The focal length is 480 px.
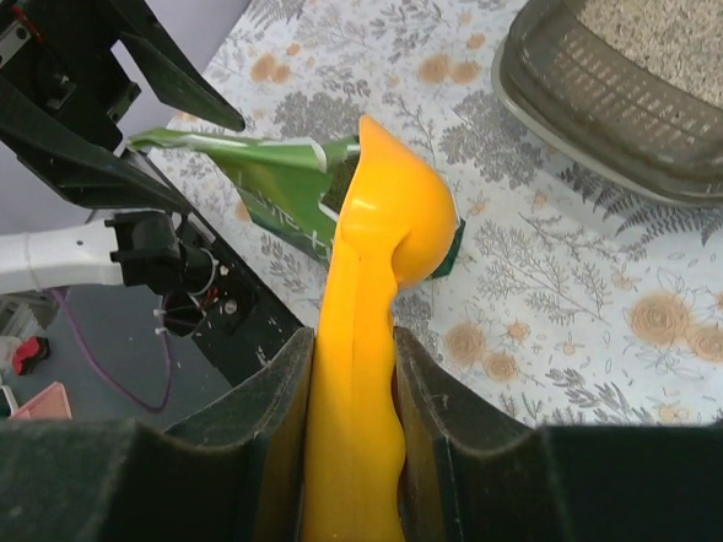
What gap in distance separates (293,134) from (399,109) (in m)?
0.156

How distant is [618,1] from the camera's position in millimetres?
473

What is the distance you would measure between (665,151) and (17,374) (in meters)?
0.986

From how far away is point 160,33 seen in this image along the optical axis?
11.61 inches

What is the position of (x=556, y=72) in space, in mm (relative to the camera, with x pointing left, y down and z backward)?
(-168, -171, -414)

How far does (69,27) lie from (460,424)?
31.1cm

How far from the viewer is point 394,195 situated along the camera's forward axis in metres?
0.176

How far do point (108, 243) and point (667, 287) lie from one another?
1.846ft

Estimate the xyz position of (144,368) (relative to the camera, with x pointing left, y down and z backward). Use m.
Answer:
(0.316, 0.142, -0.696)

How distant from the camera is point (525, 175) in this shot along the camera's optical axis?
1.618 ft

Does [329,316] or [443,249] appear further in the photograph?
[443,249]

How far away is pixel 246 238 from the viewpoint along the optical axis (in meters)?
0.656

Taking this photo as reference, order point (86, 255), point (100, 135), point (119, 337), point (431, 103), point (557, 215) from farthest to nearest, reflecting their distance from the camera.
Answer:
point (119, 337) > point (431, 103) > point (86, 255) > point (557, 215) > point (100, 135)

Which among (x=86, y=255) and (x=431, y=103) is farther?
(x=431, y=103)

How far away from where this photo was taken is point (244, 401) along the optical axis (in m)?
0.087

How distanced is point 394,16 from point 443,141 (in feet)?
0.666

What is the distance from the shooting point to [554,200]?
47.4 cm

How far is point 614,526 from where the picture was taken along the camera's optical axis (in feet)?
0.099

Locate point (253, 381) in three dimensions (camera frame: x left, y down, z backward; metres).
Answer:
(0.022, 0.023, -0.098)

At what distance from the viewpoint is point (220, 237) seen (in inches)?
26.91

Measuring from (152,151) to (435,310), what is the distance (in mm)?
569

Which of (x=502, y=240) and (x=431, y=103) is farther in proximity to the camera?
(x=431, y=103)

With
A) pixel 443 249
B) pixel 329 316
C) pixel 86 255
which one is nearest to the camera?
pixel 329 316
